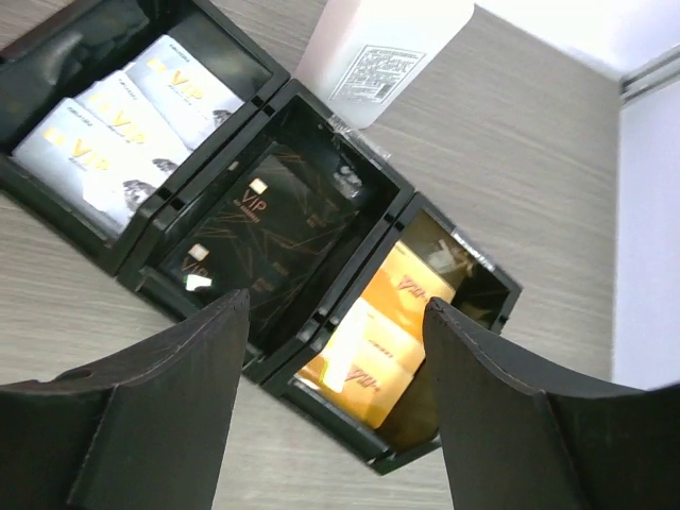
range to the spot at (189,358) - 9.4 cm
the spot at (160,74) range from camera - 31.5 cm
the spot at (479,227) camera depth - 43.5 cm
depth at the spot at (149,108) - 30.3 cm
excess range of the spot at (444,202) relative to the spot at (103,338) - 13.4 cm
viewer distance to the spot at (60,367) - 27.7 cm
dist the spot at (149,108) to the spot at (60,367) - 19.1 cm
